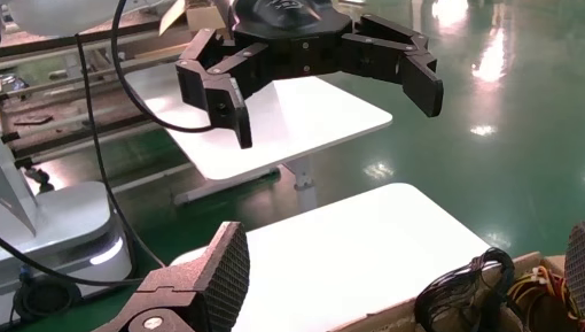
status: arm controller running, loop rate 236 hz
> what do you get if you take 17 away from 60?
60 minus 17 is 43.
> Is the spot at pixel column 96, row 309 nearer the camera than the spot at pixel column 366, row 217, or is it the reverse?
The spot at pixel column 366, row 217
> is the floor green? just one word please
yes
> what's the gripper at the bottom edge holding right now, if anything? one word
nothing
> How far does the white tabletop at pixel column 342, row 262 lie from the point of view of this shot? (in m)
~0.99m
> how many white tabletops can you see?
there are two white tabletops.
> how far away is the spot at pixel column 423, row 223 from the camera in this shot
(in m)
~1.07m
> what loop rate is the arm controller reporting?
236 hz
